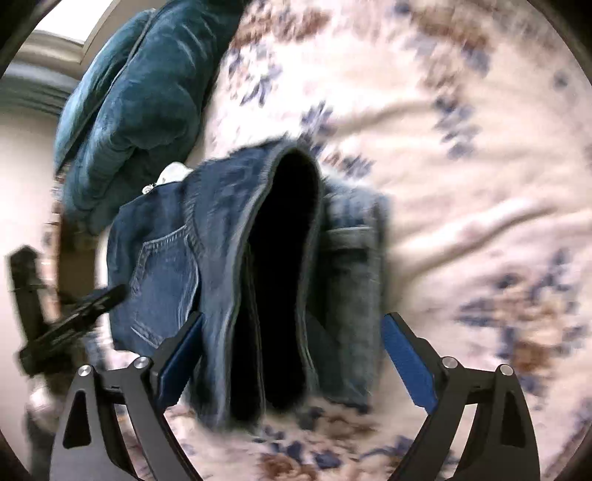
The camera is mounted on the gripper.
real distance pixel (x=224, y=93) to pixel (x=100, y=281) ... 0.671 m.
camera depth of pixel (x=441, y=298) ... 0.162 m.
sensor-to-pixel (x=224, y=93) distance ... 0.309 m.
